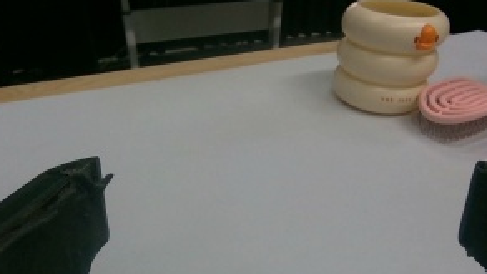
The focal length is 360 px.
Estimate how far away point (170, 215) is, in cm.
25.2
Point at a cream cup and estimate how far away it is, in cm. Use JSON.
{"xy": [393, 25], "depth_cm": 32.8}
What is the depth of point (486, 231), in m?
0.081
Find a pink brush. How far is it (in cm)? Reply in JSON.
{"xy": [462, 107], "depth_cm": 33.7}
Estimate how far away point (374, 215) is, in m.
0.259
